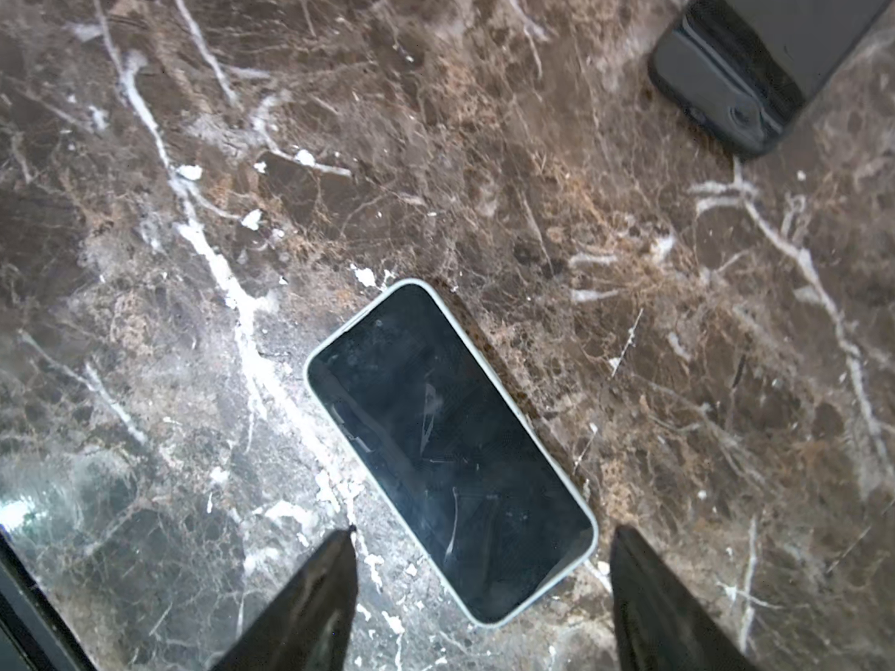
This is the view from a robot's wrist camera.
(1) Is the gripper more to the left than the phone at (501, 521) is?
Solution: Yep
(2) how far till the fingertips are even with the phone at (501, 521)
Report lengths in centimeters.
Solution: Approximately 6.9 cm
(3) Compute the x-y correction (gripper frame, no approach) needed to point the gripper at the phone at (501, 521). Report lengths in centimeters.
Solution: 1.0 cm right, 7.9 cm down
